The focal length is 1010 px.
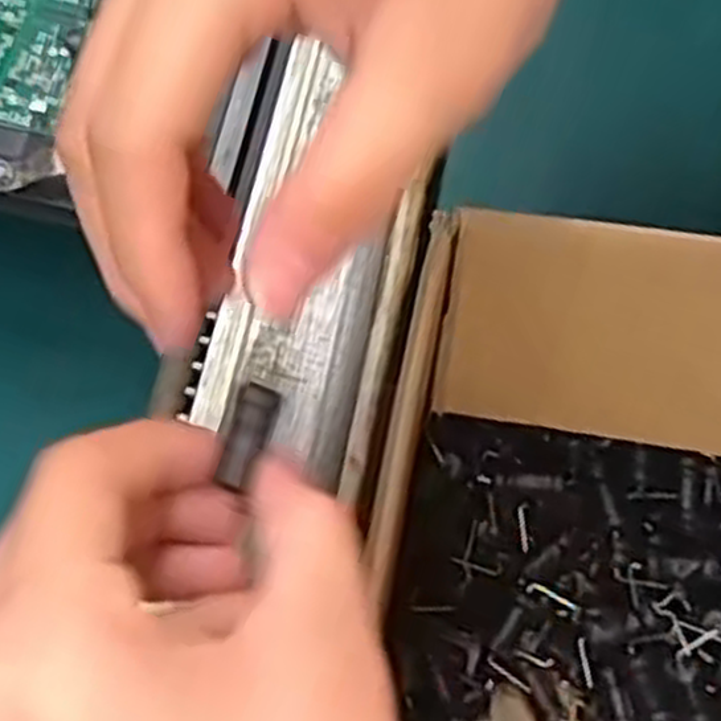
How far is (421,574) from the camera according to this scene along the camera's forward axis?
1.125 ft

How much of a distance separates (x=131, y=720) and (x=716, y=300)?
19.9 cm

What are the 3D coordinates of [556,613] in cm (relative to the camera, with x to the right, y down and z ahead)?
(6.1, 8.1, 35.1)

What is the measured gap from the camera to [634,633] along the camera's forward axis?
335mm

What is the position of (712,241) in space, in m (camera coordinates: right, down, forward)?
(0.089, -0.032, 0.278)

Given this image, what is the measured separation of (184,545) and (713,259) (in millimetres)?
158

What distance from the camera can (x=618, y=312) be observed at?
289 millimetres

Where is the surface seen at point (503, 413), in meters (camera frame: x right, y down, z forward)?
(0.040, 0.015, 0.310)

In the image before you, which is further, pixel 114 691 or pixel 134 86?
pixel 134 86

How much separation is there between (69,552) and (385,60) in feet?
0.323

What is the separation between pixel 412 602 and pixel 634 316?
11.9 cm

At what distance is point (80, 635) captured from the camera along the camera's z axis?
0.146m

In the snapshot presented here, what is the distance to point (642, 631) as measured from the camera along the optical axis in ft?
1.100

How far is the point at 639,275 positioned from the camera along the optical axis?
0.928 feet

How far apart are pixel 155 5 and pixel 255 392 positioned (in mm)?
82

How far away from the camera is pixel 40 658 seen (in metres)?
0.143

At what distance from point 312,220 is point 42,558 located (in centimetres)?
7.4

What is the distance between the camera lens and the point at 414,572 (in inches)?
13.49

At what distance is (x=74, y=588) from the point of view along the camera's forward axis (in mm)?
150
